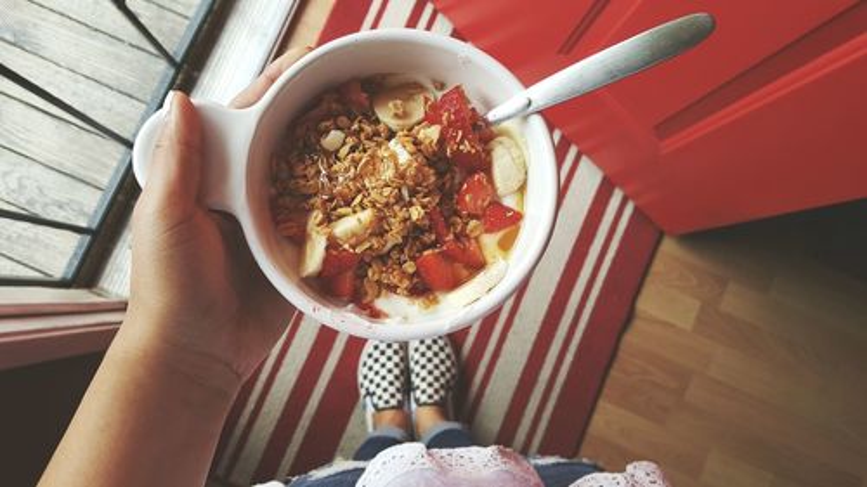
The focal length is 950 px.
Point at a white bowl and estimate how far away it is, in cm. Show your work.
Pixel: (293, 96)
Opposite edges: (134, 151), (557, 179)
Apparent size = √((557 − 134)² + (179 − 151)²) = 424 px
Physical size ≈ 18.6 cm
Depth = focal length × physical size / apparent size = 950 × 18.6 / 424 = 41.7 cm
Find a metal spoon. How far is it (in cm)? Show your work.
Pixel: (607, 66)
Opposite edges: (488, 118), (713, 19)
Apparent size = √((713 − 488)² + (118 − 19)²) = 246 px
Physical size ≈ 10.5 cm
Depth = focal length × physical size / apparent size = 950 × 10.5 / 246 = 40.5 cm
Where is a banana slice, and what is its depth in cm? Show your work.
Pixel: (312, 245)
Opposite edges: (309, 276), (318, 210)
Apparent size = √((318 − 309)² + (276 − 210)²) = 67 px
Physical size ≈ 3.0 cm
Depth = focal length × physical size / apparent size = 950 × 3.0 / 67 = 42.5 cm
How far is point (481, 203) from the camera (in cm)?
43.2
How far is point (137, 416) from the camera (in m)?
0.430
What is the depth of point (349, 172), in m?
0.426
